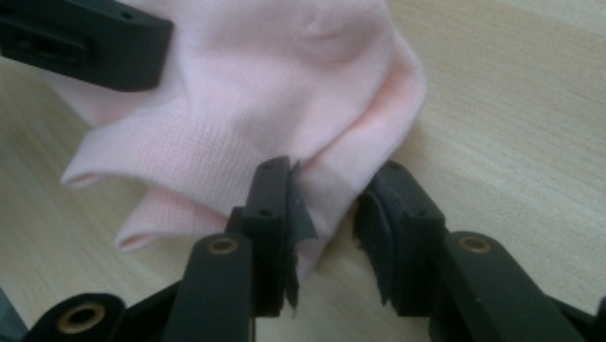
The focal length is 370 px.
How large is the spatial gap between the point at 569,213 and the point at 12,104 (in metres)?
0.237

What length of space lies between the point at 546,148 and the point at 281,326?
0.092 metres

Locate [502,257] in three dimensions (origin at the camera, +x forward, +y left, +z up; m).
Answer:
(0.065, -0.035, -0.015)

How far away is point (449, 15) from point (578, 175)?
0.063 m

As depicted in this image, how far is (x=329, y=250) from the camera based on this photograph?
109 mm

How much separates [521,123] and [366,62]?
0.052 metres

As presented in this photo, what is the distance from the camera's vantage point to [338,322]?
0.106m

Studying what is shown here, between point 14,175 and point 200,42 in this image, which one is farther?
point 14,175

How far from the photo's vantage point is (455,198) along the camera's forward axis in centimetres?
10.6

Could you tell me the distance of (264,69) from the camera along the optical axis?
0.350ft

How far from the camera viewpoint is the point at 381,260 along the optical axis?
0.078 metres

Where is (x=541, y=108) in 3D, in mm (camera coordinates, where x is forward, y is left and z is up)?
(105, -68, 18)

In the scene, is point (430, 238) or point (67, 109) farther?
point (67, 109)

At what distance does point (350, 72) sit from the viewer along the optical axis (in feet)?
0.297

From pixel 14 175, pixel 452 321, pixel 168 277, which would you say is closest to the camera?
pixel 452 321

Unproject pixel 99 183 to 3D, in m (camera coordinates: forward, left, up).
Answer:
(0.149, 0.084, -0.005)

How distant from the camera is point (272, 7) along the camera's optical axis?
0.328 feet

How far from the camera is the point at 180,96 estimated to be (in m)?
0.095

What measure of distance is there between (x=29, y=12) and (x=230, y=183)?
66mm

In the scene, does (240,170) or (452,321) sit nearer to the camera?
(452,321)

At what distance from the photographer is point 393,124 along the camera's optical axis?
90mm

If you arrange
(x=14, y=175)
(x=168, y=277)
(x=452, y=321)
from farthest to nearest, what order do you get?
1. (x=14, y=175)
2. (x=168, y=277)
3. (x=452, y=321)

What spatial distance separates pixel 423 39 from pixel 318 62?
4.2cm
